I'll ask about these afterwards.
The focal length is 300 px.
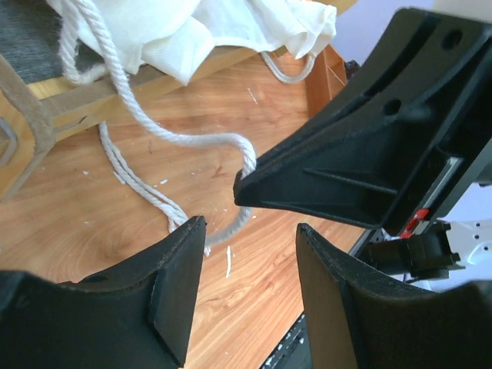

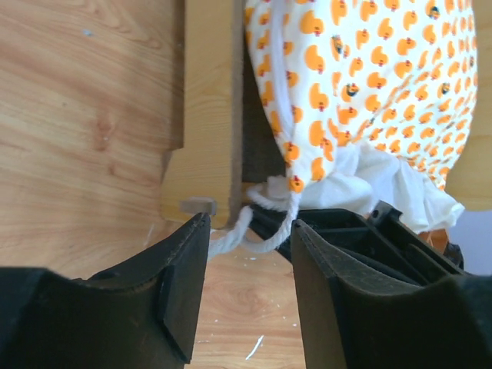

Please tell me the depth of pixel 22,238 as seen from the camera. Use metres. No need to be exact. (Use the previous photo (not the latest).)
Roughly 0.19 meters.

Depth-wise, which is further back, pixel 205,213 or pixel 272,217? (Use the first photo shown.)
Pixel 272,217.

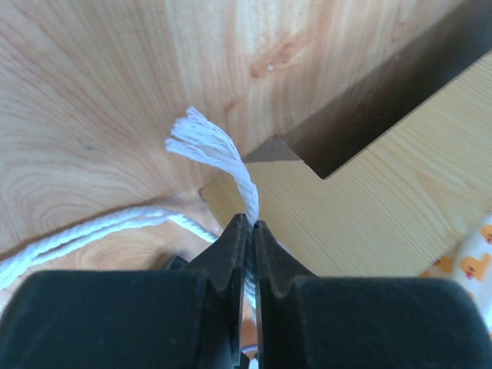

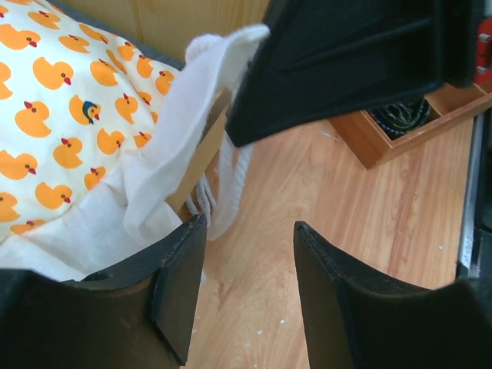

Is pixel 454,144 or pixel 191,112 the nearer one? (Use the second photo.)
Pixel 191,112.

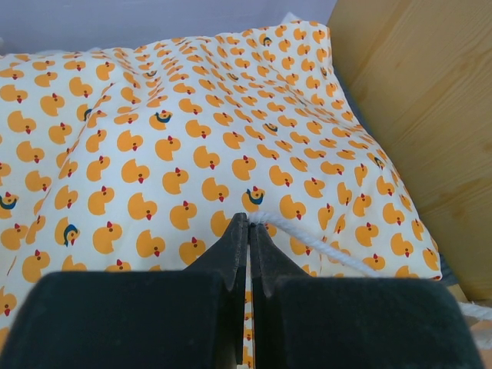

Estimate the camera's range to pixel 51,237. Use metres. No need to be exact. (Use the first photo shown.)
Roughly 0.21 meters.

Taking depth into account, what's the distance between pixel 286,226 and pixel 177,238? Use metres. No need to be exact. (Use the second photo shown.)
Roughly 0.08 meters.

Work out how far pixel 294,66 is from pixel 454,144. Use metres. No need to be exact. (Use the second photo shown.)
Roughly 0.32 meters.

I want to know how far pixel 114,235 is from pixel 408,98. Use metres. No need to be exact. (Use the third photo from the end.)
Roughly 0.27 meters.

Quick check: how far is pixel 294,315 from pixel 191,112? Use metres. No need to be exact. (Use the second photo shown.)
Roughly 0.30 meters.

